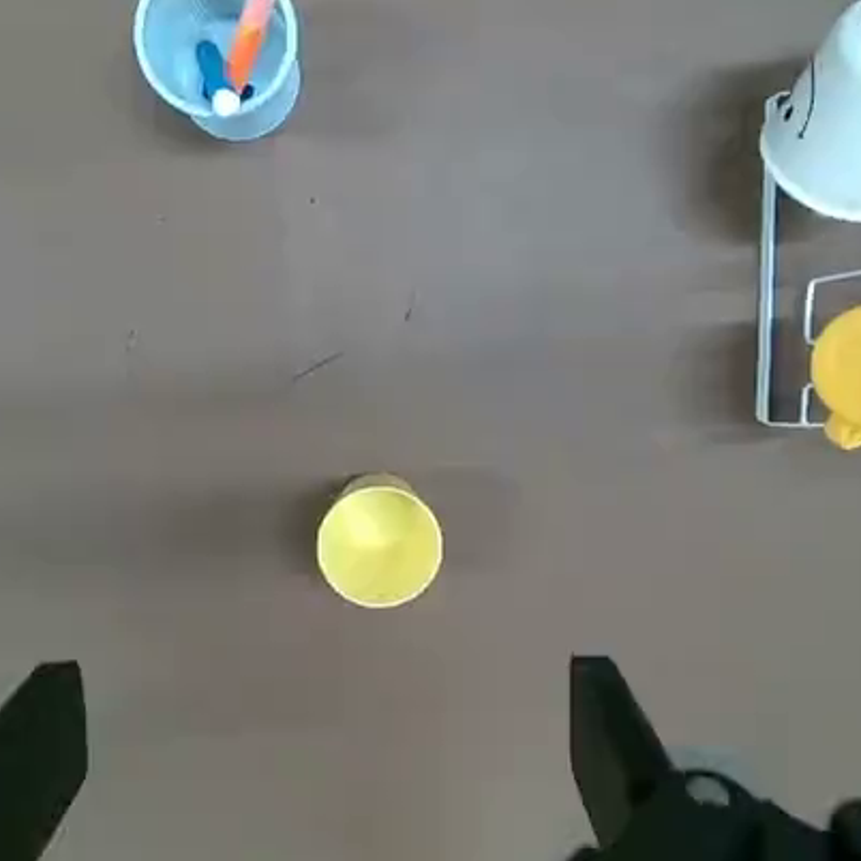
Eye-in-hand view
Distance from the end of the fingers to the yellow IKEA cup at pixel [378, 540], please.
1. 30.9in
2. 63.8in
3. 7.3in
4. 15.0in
4
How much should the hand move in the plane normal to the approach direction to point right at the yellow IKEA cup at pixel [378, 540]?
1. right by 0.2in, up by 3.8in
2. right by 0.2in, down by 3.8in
2
